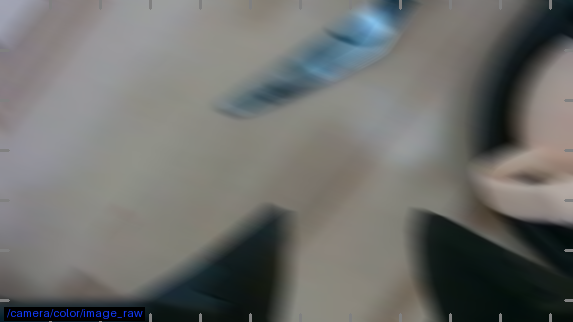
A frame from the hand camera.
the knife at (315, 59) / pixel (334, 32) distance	1.6cm
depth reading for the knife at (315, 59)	18.3cm
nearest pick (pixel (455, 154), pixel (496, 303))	pixel (496, 303)
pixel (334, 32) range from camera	18.1cm
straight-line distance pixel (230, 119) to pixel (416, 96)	9.4cm
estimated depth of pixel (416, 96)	18.3cm
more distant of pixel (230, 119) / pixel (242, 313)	pixel (230, 119)
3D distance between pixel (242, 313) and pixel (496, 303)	4.5cm
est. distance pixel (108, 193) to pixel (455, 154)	17.7cm
